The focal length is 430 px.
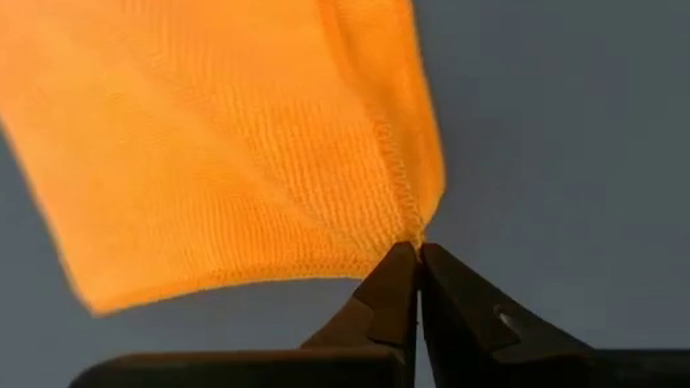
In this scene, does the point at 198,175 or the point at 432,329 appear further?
the point at 198,175

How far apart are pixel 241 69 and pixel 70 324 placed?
141 mm

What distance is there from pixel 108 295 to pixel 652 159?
8.43 inches

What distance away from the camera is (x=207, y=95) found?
0.145 meters

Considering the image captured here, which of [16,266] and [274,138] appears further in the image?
[16,266]

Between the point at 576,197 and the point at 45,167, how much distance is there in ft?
0.661

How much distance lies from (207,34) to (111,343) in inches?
5.60

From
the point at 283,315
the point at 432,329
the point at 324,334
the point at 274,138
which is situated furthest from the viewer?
the point at 283,315

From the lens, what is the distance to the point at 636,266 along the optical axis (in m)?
0.164

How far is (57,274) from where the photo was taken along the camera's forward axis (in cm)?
19.0

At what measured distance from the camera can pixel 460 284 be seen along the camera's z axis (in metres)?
0.079

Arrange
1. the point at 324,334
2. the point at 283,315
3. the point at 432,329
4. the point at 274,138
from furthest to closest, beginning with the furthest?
the point at 283,315 → the point at 274,138 → the point at 432,329 → the point at 324,334

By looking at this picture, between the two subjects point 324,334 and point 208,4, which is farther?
point 208,4

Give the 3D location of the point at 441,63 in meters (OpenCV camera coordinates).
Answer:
(0.035, -0.047, 0.151)

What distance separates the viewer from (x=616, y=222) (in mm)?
160

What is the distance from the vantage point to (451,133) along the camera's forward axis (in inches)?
6.19

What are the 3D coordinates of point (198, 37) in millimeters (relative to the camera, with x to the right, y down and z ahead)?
(-49, -53, 146)

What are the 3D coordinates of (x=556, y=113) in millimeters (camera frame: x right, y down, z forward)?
(78, -30, 152)

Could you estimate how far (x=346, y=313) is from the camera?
70 millimetres

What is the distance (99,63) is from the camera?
0.155m

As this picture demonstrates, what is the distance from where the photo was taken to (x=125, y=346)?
195mm

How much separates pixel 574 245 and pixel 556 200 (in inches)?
0.83

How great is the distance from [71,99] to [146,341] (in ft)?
0.345
